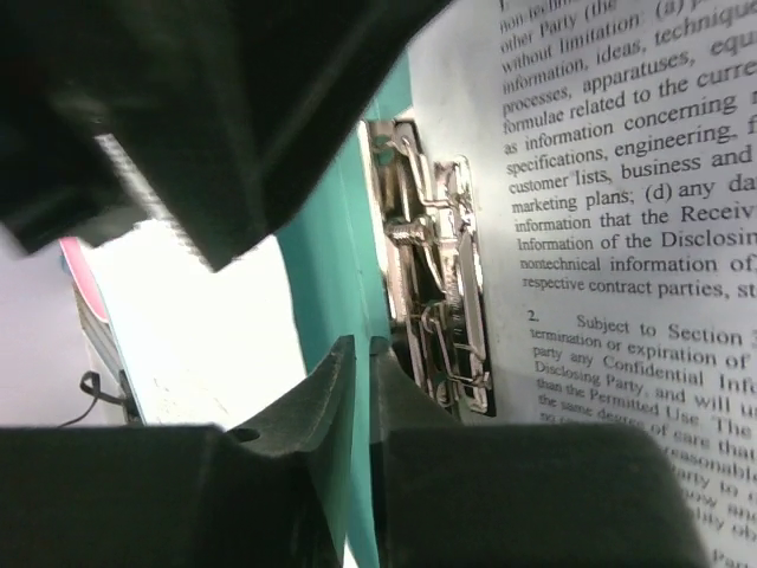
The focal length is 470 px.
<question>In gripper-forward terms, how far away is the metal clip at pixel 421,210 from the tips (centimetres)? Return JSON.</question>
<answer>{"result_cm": 1.9}</answer>
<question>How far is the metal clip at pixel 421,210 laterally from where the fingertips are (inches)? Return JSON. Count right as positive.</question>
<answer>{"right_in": 0.7}</answer>
